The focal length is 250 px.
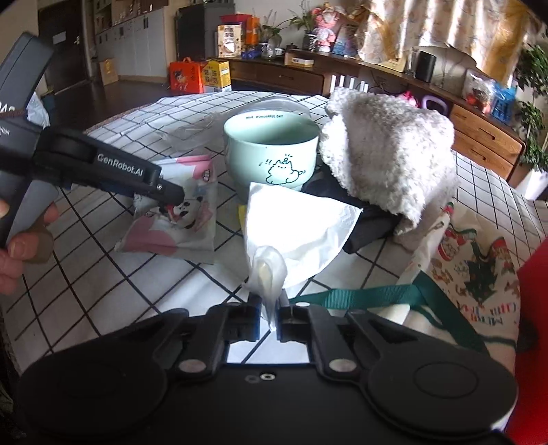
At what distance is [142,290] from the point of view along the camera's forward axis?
0.567 feet

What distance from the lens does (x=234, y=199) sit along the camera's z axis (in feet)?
0.813

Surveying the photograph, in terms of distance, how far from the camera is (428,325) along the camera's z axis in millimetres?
142

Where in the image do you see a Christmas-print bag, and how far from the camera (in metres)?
[480,270], 0.182 metres

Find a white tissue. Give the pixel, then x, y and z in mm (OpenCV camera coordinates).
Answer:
(295, 223), at (14, -5, 138)

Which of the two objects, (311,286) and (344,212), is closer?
(344,212)

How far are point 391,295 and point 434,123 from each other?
0.162 m

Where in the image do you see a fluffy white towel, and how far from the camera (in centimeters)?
(387, 161), 19.1 centimeters

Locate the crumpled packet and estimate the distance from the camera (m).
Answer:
(178, 223), 0.202 m

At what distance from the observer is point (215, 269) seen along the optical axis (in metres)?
0.190

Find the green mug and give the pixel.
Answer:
(271,161)

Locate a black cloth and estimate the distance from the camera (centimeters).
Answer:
(370,219), 19.8 centimeters

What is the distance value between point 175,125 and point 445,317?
437 mm

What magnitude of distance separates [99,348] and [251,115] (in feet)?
0.768

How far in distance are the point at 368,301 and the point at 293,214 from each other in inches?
3.10

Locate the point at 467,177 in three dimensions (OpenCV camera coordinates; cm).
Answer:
(33.7, -9.4, 32.9)

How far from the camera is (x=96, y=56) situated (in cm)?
306.8

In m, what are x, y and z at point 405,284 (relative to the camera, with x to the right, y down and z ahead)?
(0.095, 0.036, 0.158)

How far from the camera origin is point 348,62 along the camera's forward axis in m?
1.285

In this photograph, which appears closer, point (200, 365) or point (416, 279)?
point (200, 365)

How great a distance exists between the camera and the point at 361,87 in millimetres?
1428

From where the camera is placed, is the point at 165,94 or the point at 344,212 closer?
the point at 344,212

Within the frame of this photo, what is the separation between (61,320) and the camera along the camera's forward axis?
14.3 centimetres
